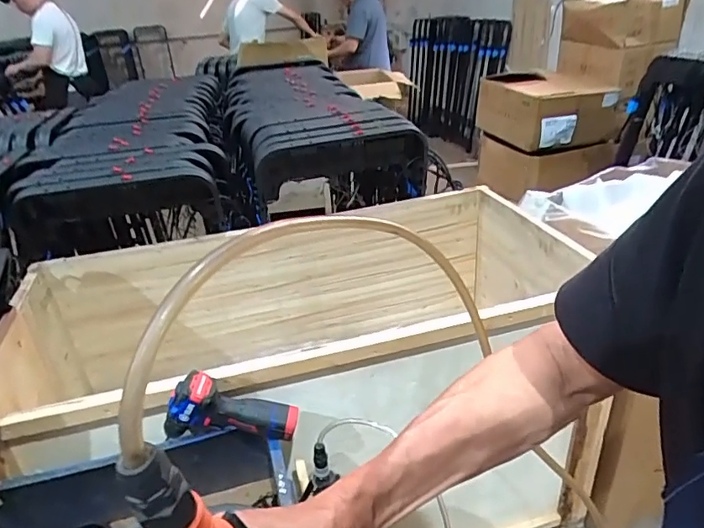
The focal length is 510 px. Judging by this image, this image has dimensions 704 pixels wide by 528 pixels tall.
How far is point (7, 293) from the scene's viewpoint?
3.634 ft

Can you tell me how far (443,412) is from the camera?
38.8 cm

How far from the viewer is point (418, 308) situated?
5.626 ft

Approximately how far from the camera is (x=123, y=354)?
59.58 inches

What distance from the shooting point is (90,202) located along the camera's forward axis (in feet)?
4.073

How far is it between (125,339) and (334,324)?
62.5 centimetres

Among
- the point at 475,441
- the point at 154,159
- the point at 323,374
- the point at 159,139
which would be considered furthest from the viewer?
the point at 159,139

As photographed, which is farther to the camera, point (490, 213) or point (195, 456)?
point (490, 213)

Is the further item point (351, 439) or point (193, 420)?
point (351, 439)

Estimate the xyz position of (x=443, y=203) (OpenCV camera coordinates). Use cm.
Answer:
(27.9, -18.4, 156.5)

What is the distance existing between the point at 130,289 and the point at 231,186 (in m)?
0.389

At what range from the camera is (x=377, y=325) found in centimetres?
171.2

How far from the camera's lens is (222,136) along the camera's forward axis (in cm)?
190.1

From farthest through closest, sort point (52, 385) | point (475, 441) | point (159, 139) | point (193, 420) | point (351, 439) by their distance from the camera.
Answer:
1. point (159, 139)
2. point (52, 385)
3. point (351, 439)
4. point (193, 420)
5. point (475, 441)

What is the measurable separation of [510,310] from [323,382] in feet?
1.268

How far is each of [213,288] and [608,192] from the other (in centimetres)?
121.1

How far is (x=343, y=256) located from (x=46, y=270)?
2.552ft

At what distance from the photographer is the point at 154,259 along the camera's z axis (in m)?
1.331

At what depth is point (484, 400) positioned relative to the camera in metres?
0.392

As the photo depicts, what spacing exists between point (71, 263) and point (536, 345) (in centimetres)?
122.5

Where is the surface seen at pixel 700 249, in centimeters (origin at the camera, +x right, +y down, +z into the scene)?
(17.6, -0.7, 25.8)

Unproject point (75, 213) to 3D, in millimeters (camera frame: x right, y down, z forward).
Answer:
(-682, -123, 1259)

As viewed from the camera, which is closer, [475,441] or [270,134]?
[475,441]
